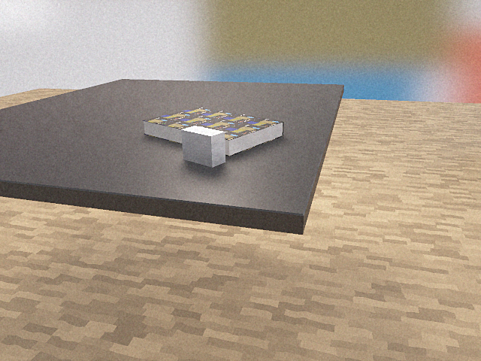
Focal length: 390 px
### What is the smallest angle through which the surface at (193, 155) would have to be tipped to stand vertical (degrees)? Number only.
0

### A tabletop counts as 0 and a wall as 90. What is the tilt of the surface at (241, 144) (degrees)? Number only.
90

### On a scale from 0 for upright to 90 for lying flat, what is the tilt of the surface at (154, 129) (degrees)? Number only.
0

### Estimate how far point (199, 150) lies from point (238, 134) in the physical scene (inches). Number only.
3.7

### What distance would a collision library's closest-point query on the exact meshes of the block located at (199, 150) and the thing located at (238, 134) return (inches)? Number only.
1.1

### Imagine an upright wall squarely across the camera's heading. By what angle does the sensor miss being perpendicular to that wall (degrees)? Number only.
68

